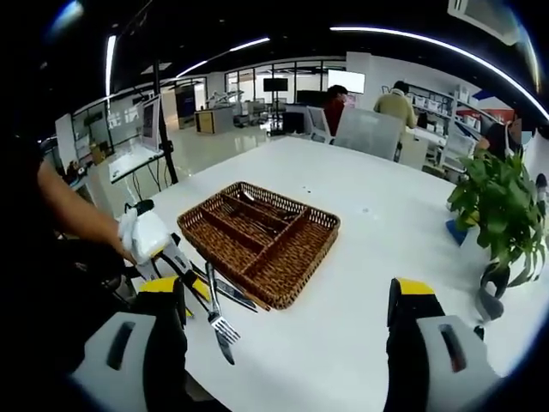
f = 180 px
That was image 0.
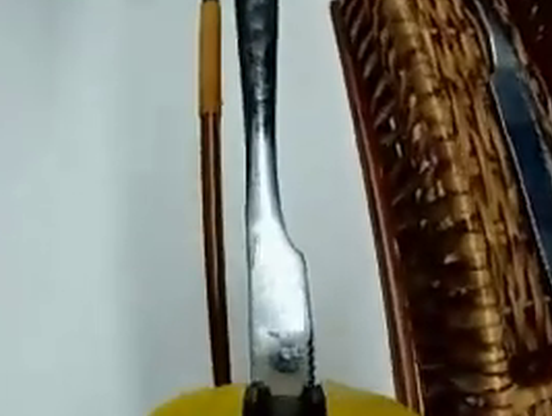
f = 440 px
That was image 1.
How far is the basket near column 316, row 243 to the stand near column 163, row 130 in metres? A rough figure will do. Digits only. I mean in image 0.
0.86

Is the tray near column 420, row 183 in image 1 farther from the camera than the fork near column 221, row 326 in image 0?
No

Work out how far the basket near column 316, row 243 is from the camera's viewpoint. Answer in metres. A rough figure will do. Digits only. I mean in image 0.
0.42

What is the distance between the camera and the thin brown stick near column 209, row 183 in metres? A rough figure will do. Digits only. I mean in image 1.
0.16

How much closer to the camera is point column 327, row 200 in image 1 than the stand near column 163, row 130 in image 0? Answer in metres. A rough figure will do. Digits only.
0.54

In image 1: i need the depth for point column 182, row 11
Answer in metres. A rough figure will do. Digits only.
0.18

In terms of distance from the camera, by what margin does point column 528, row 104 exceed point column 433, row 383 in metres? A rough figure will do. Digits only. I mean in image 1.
0.03

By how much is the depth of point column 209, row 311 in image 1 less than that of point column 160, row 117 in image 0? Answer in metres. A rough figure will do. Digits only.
0.51

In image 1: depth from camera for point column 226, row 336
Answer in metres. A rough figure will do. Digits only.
0.15

